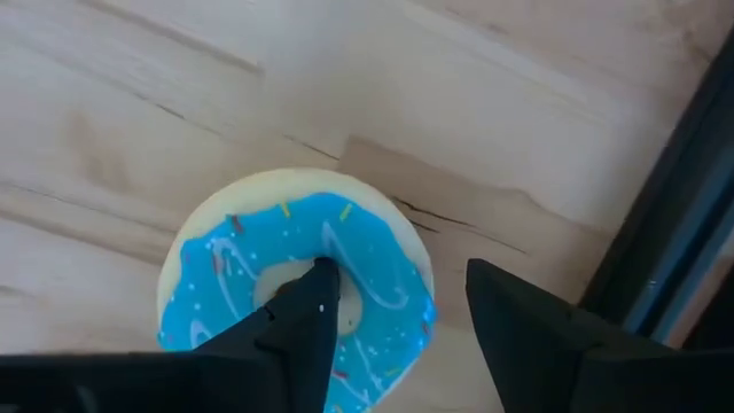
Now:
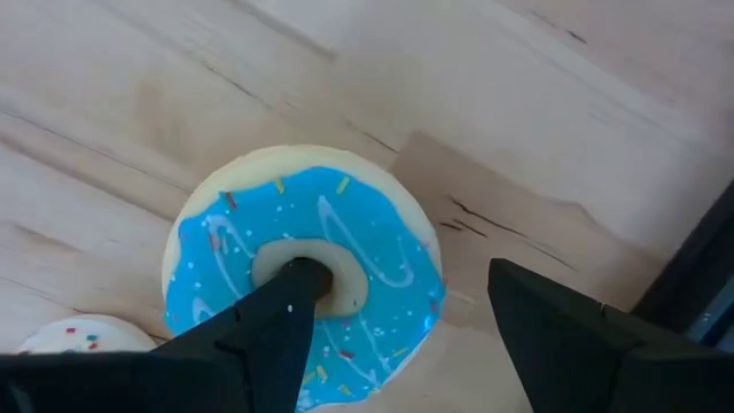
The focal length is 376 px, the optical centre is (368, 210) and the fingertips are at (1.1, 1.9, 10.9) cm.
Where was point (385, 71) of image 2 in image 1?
[316, 81]
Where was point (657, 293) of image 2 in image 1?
[609, 266]
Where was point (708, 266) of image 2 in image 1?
[651, 234]
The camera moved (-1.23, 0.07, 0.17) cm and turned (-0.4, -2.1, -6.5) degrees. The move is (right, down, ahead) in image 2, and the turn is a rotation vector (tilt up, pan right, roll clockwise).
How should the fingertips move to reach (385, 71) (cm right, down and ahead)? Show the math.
Same point in image 1: (316, 81)
Lens distortion: small
Without the rotation = (316, 81) rotated by (0.4, 2.1, 6.5) degrees = (345, 74)
Disparity in x = 345 - 385 = -40 px
Pixels from centre = 345 - 368 = -23 px
Depth = (focal length · move right - pixels from centre · move ahead) / disparity = (376 · (-1.23) - (-23) · 0.17) / (-40) = (-462.48 - (-3.91)) / (-40) = -458.57 / (-40) = 11.5 cm
Right of the camera = (x - centre x) · depth / focal length = (385 - 368) · 11.5 / 376 = 0.5 cm
Down from the camera = (y - centre y) · depth / focal length = (71 - 210) · 11.5 / 376 = -4.3 cm
Offset = (right, down, depth) - fingertips = (0.5, -4.3, 11.5) - (1.1, 1.9, 10.9) = (-0.6, -6.2, 0.6) cm
Between the fingers? no
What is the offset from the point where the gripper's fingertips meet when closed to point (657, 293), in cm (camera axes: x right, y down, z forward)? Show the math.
Same point in image 1: (609, 266)
Lens distortion: small
Without the rotation = (609, 266) rotated by (0.4, 2.1, 6.5) degrees = (621, 293)
Disparity in x = 621 - 657 = -36 px
Pixels from centre = 621 - 368 = 253 px
Depth = (focal length · move right - pixels from centre · move ahead) / disparity = (376 · (-1.23) - 253 · 0.17) / (-36) = (-462.48 - 43.01) / (-36) = -505.49 / (-36) = 14.0 cm
Right of the camera = (x - centre x) · depth / focal length = (657 - 368) · 14.0 / 376 = 10.8 cm
Down from the camera = (y - centre y) · depth / focal length = (293 - 210) · 14.0 / 376 = 3.1 cm
Offset = (right, down, depth) - fingertips = (10.8, 3.1, 14.0) - (1.1, 1.9, 10.9) = (9.7, 1.2, 3.1) cm
Between the fingers? no
